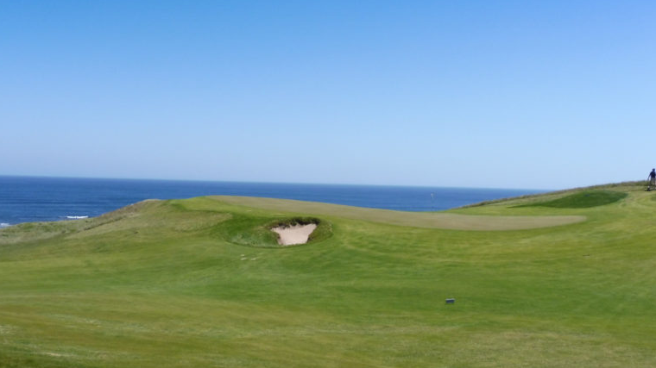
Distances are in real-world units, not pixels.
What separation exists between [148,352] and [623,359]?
13622mm

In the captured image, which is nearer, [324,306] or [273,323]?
[273,323]

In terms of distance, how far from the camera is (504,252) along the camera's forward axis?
3406 centimetres

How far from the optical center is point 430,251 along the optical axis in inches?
1367

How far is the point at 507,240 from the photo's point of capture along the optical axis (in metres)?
37.2

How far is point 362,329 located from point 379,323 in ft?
3.77

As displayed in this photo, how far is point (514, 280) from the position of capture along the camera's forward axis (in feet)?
93.8

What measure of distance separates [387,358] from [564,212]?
1562 inches

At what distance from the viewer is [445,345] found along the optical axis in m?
18.7

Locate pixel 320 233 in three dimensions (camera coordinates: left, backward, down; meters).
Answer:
(0.52, -38.75, 3.35)

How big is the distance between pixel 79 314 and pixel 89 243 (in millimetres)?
22742

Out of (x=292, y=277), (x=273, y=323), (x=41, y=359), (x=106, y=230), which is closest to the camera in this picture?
(x=41, y=359)

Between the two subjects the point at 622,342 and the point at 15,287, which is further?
the point at 15,287

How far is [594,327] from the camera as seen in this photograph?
21.5 meters

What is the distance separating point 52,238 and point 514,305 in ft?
120

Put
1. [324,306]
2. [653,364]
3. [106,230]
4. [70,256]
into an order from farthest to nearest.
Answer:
[106,230]
[70,256]
[324,306]
[653,364]

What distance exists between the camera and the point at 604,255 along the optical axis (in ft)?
107

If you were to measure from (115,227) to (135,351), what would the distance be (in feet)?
109

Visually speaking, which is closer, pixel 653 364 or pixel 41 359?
pixel 41 359

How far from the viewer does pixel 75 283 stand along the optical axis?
29.3m

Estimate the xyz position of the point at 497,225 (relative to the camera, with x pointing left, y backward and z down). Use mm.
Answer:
(-12228, -43167, 3025)

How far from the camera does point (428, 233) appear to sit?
38.9 m

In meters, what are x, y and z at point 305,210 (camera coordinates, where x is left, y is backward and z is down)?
(1.79, -46.22, 2.14)
